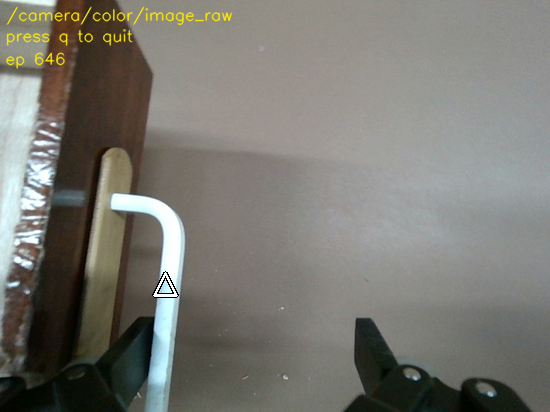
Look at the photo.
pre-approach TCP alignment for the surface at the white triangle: 3.6cm left / 3.3cm up.
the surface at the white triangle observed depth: 13.8cm.
